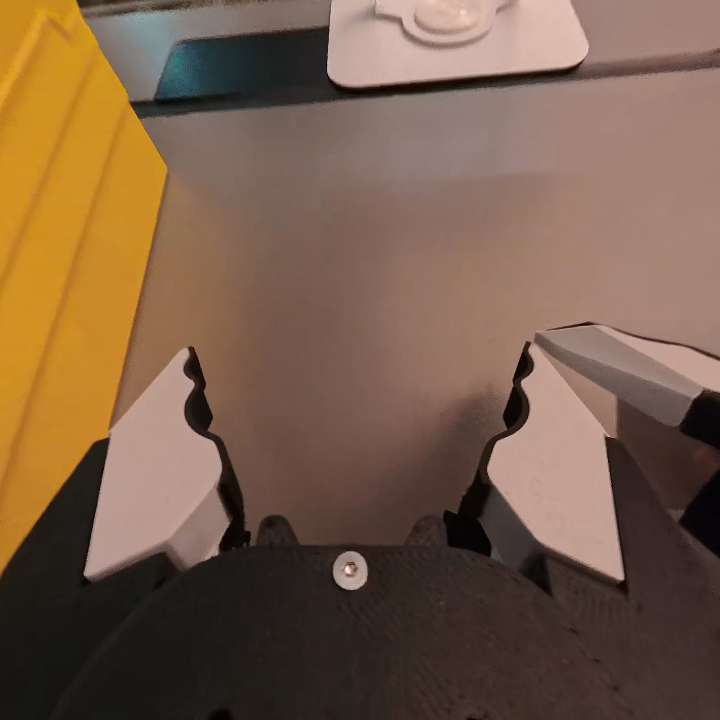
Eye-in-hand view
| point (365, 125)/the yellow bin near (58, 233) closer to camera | The yellow bin near (58, 233) |
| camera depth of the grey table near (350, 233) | 216 mm |
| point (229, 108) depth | 273 mm |
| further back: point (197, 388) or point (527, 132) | Point (527, 132) |
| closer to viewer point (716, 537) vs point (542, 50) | Point (716, 537) |
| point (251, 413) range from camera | 176 mm |
